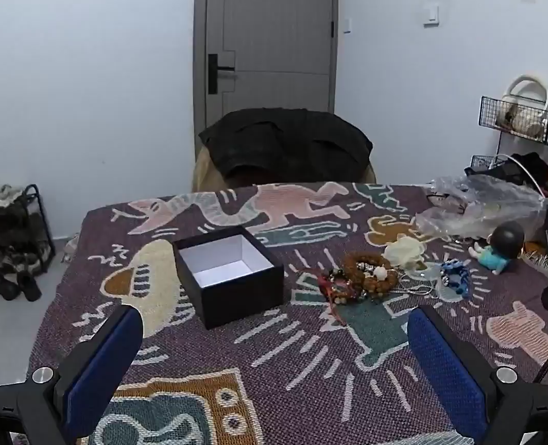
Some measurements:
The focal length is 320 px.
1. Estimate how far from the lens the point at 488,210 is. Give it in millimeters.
504 millimeters
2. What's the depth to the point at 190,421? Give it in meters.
0.228 meters
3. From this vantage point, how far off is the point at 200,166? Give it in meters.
0.849 meters
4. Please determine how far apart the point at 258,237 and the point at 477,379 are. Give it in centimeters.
48.3 centimeters
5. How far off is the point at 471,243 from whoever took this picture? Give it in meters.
0.526 meters
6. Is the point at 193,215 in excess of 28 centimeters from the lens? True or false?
true
